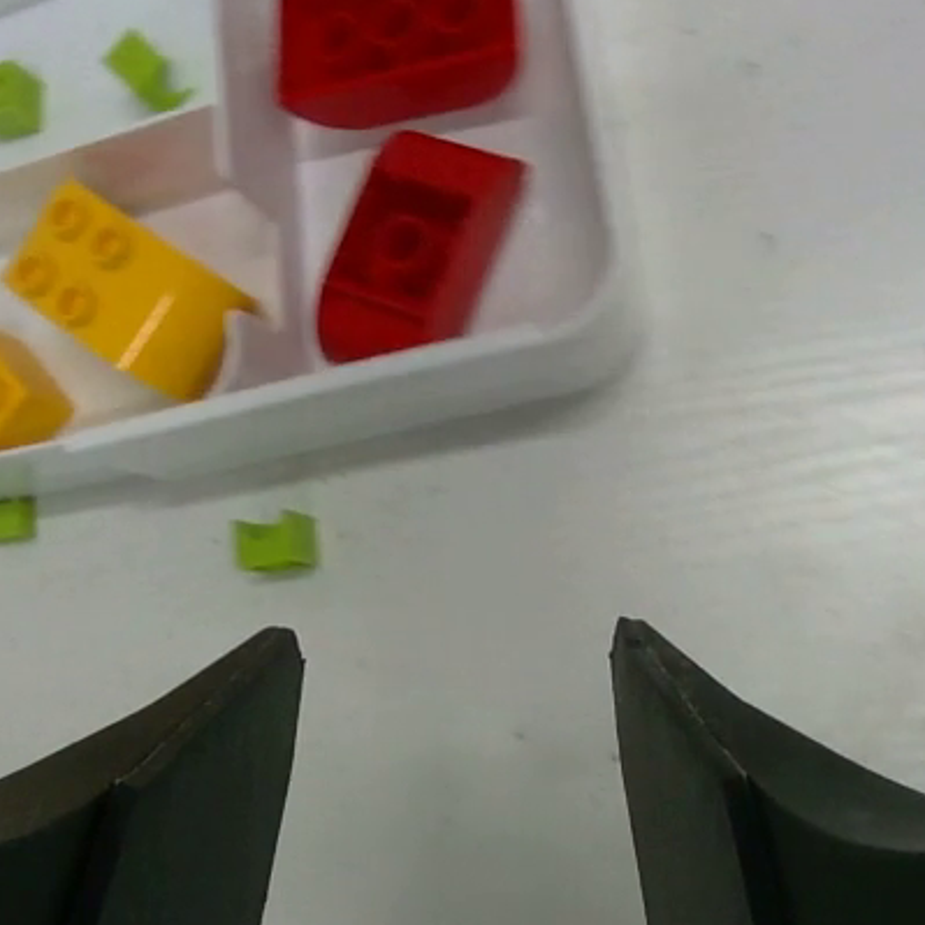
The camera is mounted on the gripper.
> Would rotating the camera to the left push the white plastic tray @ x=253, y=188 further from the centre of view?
No
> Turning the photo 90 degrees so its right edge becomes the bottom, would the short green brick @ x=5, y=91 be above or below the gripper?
Above
